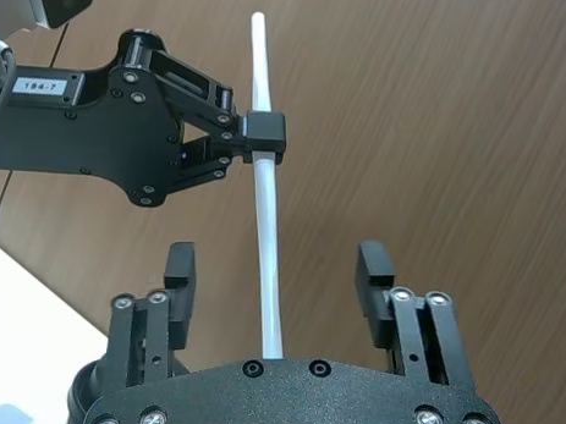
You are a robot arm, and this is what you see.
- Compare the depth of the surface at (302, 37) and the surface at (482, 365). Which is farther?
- The surface at (302, 37).
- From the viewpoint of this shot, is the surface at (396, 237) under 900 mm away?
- Yes.
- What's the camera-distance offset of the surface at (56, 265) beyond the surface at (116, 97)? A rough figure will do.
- 389 mm.
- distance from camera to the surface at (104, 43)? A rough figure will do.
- 634 mm.
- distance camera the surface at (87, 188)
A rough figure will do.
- 569 mm.
